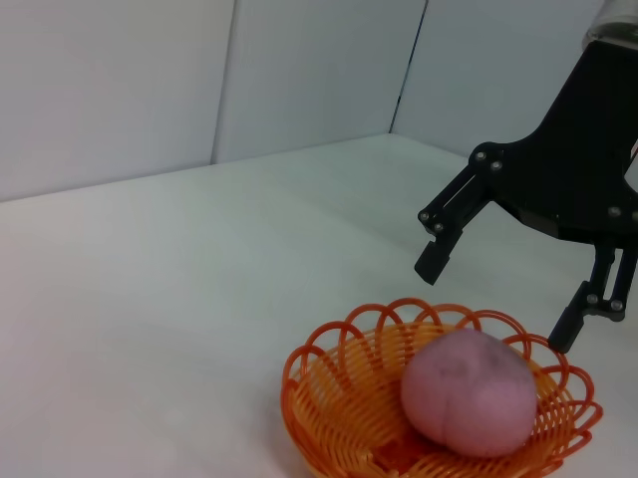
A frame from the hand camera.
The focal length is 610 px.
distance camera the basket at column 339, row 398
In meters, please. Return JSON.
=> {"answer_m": 0.29}
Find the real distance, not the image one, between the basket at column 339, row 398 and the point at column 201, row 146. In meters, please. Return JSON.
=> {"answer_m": 0.35}
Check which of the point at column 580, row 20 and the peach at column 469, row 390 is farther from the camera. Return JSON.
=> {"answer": "point at column 580, row 20"}
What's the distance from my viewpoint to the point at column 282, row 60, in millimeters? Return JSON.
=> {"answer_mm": 612}
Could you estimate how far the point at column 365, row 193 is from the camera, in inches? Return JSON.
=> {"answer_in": 25}
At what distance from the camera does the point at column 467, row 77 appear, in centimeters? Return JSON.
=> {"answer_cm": 82}
